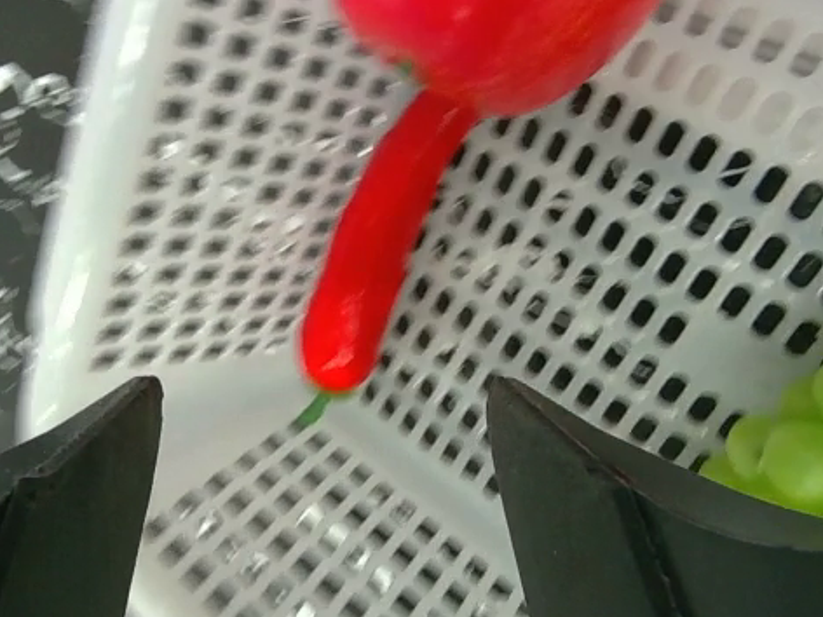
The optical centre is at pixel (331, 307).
how far away is the red chili from the gripper's fingertips in x, y and z? use cm and camera axes x right, y down, z forward, measuring from the fingertips.
1.6, -3.6, 7.4
